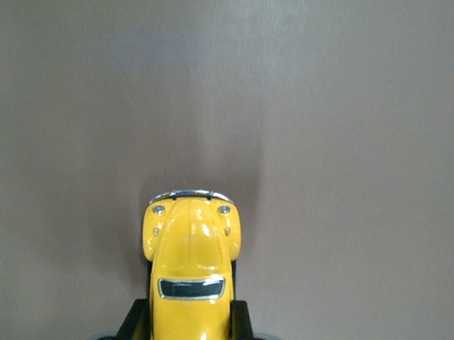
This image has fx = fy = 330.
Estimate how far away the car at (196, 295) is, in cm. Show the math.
Actual size ≈ 3.7 cm
Opposite edges: (149, 295), (234, 295)
Apparent size = 234 - 149 = 85 px
Depth = focal length · actual size / apparent size = 330 · 3.7 / 85 = 14.4 cm
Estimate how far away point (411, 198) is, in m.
0.171
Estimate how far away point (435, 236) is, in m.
0.175
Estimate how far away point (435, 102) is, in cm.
16.5
